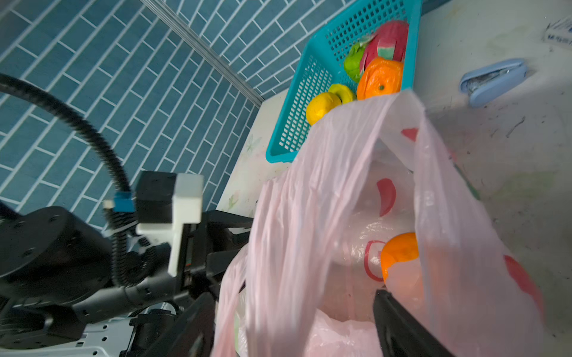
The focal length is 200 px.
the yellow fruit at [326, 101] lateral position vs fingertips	Right: 77 millimeters
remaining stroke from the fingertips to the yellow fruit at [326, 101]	373 millimeters
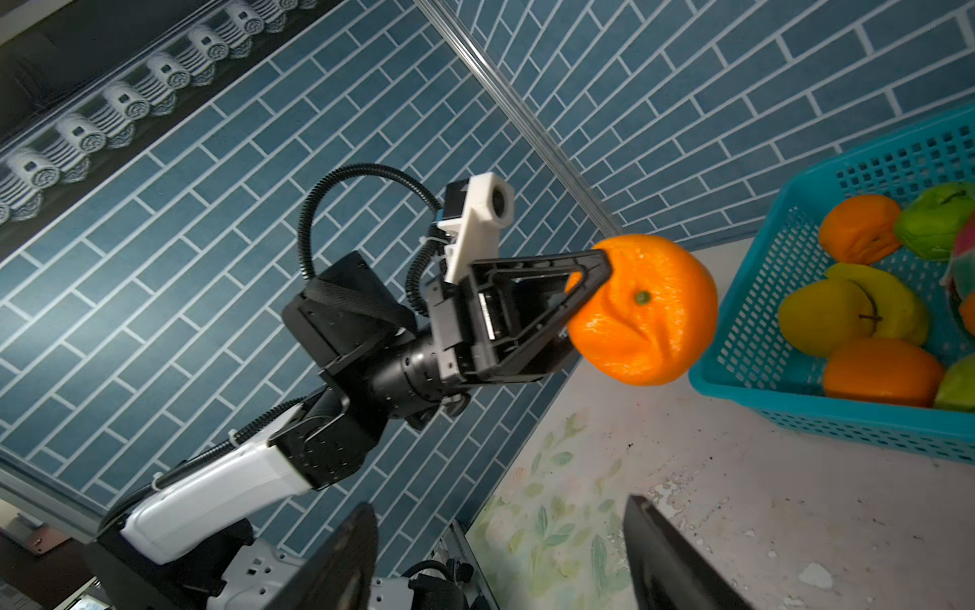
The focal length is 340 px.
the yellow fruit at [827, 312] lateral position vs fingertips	Right: 342 millimeters
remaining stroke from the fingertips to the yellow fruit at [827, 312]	250 millimeters
